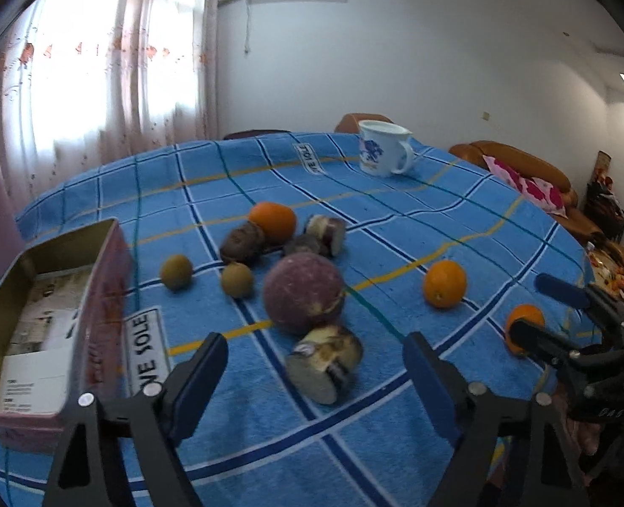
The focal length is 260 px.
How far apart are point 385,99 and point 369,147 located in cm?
222.5

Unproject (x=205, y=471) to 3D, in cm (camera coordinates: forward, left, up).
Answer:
(8.0, 5.0, -10.0)

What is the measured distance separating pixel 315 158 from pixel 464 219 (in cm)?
29.0

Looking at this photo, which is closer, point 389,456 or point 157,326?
point 389,456

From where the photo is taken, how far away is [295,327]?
0.139 meters

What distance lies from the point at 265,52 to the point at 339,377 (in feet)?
8.928

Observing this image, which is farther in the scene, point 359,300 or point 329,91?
point 329,91

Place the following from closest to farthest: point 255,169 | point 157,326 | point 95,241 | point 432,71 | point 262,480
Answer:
point 262,480 < point 157,326 < point 95,241 < point 255,169 < point 432,71

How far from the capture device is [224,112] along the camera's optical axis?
221.0cm

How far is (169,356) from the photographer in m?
0.133

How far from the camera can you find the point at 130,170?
34.7 centimetres

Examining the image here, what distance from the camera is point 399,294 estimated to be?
0.623ft

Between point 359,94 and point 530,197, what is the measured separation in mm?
1910

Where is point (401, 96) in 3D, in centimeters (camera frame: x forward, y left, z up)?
(209.5, -87.2, 155.9)

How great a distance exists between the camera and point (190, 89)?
162.7 cm

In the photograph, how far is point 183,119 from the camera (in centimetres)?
167.9

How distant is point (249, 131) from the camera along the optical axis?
2.192 metres

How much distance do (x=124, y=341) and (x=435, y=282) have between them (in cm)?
22.7

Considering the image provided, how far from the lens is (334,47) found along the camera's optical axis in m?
1.864

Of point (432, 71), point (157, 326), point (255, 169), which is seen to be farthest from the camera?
point (432, 71)

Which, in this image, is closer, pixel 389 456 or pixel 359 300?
pixel 389 456

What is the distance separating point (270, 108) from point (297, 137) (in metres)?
2.142

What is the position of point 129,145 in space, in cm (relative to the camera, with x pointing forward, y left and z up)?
(106.2, 99.7, 60.3)
